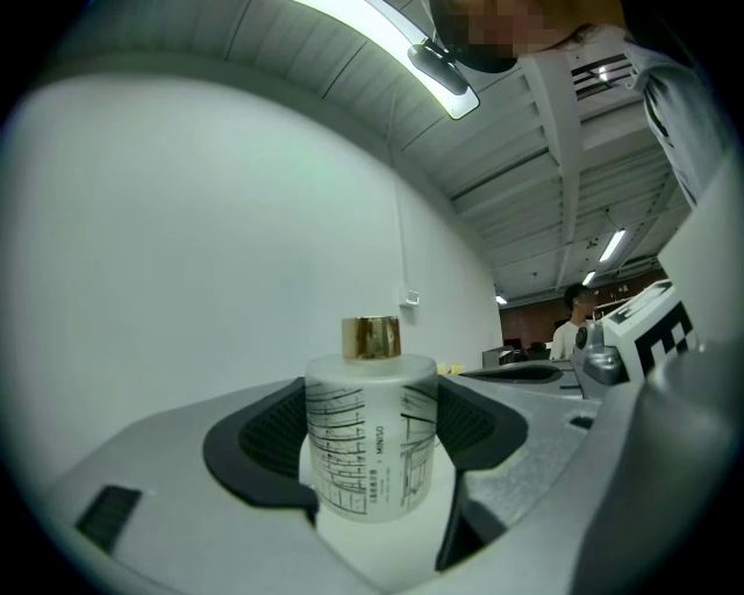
Input: How wide does the gold cap at (370, 336) measure? I need it in cm. A rough figure will do.
Output: 3 cm, roughly.
Input: Quick one: depth of the small bottle at (370, 447)? I need it in cm. A rough figure will do.
Output: Depth: 6 cm.
Input: How far apart are the gold cap at (370, 336) and the small bottle at (370, 447) in real space, point to point? I need it in cm. A rough figure will do.
Output: Straight line: 5 cm.
